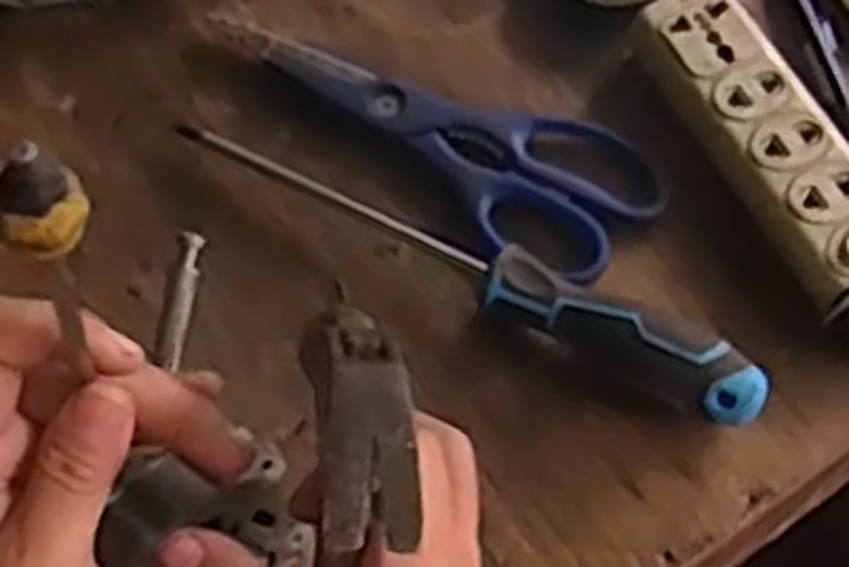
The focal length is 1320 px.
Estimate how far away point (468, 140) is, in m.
0.56
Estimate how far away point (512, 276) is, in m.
0.51
